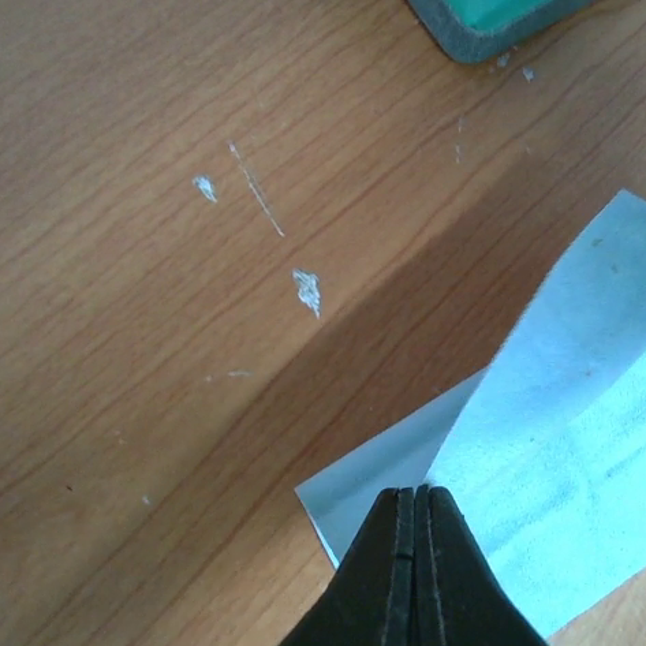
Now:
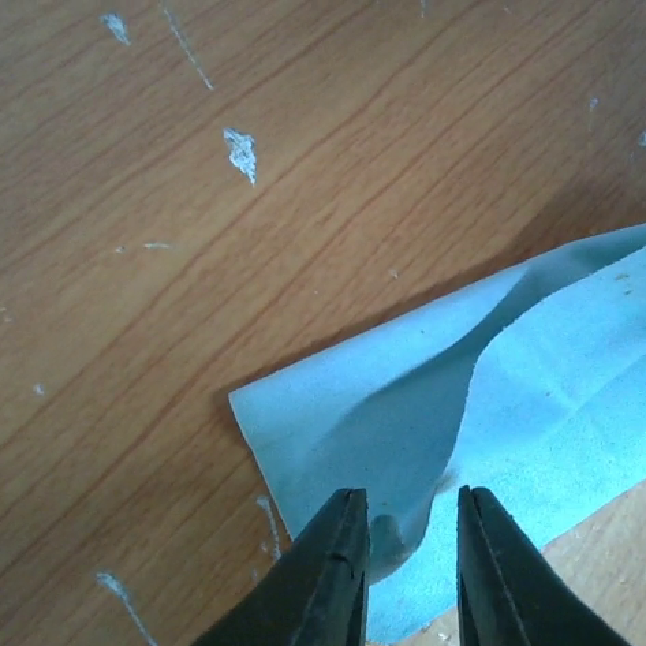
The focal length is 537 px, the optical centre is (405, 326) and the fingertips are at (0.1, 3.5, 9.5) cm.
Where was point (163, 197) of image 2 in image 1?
[244, 331]
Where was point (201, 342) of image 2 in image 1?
[277, 454]
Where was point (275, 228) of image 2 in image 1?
[336, 354]
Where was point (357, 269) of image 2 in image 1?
[405, 387]
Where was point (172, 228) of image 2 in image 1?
[252, 358]
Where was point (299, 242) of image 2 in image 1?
[357, 365]
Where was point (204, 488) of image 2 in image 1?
[280, 580]
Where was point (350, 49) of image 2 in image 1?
[397, 194]
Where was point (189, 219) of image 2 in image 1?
[265, 349]
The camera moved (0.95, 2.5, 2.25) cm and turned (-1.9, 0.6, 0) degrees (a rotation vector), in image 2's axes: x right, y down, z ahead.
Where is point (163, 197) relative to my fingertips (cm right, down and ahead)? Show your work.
In image 1: (244, 331)
Lens distortion: small
With the camera's turn undone = (244, 331) rotated by (1.9, -0.6, 0) degrees = (238, 313)
Disparity in y = 313 - 197 = 116 px
Pixels from centre = 313 - 326 = -13 px
Depth = (focal length · move down - pixels from centre · move ahead) / disparity = (537 · 2.5 - (-13) · 2.25) / 116 = (1342.5 - (-29.25)) / 116 = 1371.75 / 116 = 11.8 cm
Right of the camera = (x - centre x) · depth / focal length = (163 - 405) · 11.8 / 537 = -5.3 cm
Down from the camera = (y - centre y) · depth / focal length = (197 - 326) · 11.8 / 537 = -2.8 cm
Offset = (right, down, depth) - fingertips = (-5.3, -2.8, 11.8) - (0.1, 3.5, 9.5) = (-5.4, -6.3, 2.3) cm
Between the fingers? no
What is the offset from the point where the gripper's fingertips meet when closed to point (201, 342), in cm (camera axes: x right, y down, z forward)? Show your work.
In image 1: (277, 454)
Lens distortion: small
With the camera's turn undone = (277, 454) rotated by (1.9, -0.6, 0) degrees = (272, 436)
Disparity in y = 436 - 342 = 94 px
Pixels from centre = 436 - 326 = 110 px
Depth = (focal length · move down - pixels from centre · move ahead) / disparity = (537 · 2.5 - 110 · 2.25) / 94 = (1342.5 - 247.5) / 94 = 1095 / 94 = 11.6 cm
Right of the camera = (x - centre x) · depth / focal length = (201 - 405) · 11.6 / 537 = -4.4 cm
Down from the camera = (y - centre y) · depth / focal length = (342 - 326) · 11.6 / 537 = 0.3 cm
Offset = (right, down, depth) - fingertips = (-4.4, 0.3, 11.6) - (0.1, 3.5, 9.5) = (-4.5, -3.2, 2.1) cm
Between the fingers? no
